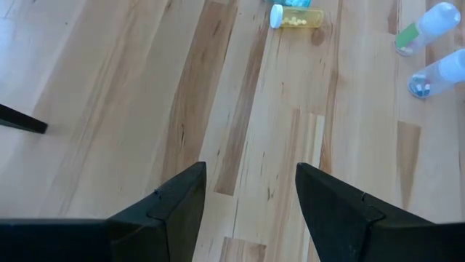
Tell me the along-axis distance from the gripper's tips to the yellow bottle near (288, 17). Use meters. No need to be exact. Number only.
0.23
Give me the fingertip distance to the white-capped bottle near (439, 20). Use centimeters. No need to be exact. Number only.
30
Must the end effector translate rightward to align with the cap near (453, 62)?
yes
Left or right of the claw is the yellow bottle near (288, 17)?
right
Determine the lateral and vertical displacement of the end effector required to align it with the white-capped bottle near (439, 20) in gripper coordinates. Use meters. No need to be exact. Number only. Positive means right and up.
[0.22, 0.08]
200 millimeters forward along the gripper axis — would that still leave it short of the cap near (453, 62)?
no
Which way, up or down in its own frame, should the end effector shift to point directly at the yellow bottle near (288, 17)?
up
